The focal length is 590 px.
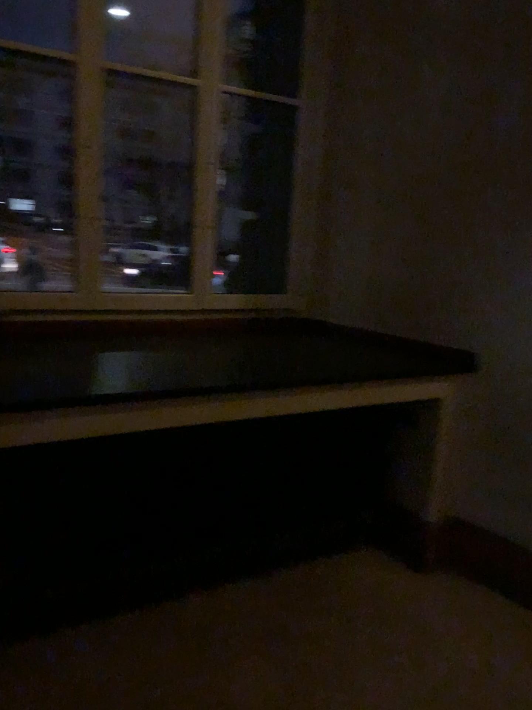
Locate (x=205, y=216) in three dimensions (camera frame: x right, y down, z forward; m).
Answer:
(-0.29, -0.63, 2.82)

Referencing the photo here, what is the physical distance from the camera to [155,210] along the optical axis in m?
2.75

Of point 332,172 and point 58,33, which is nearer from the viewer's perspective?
point 58,33

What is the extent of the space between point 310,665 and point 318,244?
1927mm

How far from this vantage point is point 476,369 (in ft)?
8.05

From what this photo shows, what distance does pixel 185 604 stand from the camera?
2.19m

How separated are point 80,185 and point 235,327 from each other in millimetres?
1003

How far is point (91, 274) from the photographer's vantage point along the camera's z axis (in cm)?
262

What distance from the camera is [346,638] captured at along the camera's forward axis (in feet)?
6.80

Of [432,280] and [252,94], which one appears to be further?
[252,94]

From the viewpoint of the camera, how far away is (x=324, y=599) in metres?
2.29

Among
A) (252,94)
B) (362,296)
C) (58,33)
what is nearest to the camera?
(58,33)

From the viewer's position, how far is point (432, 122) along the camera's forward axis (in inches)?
98.5

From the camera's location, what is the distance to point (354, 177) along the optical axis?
284 centimetres

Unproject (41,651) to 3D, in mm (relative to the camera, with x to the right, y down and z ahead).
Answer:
(-722, 983, 1903)

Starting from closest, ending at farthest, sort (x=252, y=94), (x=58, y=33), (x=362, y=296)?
(x=58, y=33) < (x=362, y=296) < (x=252, y=94)

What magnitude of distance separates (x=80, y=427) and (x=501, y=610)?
5.79ft

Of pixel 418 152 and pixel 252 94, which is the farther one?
pixel 252 94

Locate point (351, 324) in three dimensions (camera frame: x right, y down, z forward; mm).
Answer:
(430, -112, 2912)

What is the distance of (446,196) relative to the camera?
2477 mm

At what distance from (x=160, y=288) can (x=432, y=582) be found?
5.89 feet

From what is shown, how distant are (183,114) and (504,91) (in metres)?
1.37

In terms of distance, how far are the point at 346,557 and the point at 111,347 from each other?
1.37 metres
